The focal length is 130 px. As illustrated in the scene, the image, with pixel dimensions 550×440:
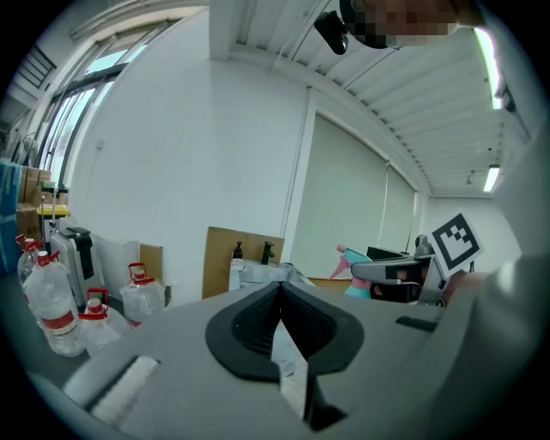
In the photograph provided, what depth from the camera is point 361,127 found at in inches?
54.24

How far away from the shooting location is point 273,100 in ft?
3.206

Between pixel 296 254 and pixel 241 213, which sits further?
pixel 296 254

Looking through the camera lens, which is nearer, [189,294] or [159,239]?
[159,239]

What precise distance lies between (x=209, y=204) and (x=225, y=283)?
0.648 meters

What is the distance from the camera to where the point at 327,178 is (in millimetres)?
1336

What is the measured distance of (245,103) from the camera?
907mm

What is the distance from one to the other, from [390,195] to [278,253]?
2.204 meters

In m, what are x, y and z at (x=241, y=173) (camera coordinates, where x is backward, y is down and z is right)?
(-0.961, -0.361, -0.275)

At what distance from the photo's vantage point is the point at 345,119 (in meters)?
1.316

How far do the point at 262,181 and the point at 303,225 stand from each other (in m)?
0.588

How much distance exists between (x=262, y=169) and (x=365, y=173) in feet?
4.862

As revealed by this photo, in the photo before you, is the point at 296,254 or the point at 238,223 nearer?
the point at 238,223

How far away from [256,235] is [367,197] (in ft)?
5.219

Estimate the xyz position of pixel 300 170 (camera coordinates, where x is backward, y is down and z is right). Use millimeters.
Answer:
(-1089, -429, 211)

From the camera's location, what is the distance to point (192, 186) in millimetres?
862

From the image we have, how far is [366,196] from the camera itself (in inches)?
61.85

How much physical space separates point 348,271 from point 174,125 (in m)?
2.386

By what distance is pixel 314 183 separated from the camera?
4.219 ft

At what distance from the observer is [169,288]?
84.3cm

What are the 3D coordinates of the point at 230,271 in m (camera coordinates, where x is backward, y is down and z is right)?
(-0.718, 0.309, -0.271)
